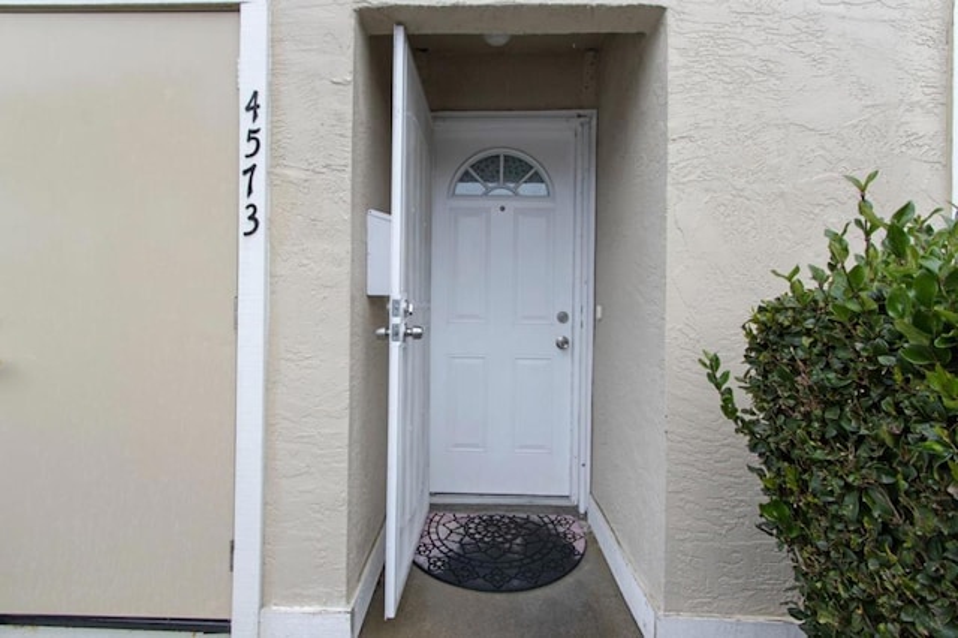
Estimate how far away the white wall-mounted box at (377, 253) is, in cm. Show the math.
Edges: (378, 210), (377, 296)
True span ≈ 32.3 cm
Apparent span = √((378 − 377)² + (296 − 210)²) = 86 px
Focal length ≈ 490 px
Depth = focal length × true span / apparent span = 490 × 32.3 / 86 = 184.0 cm
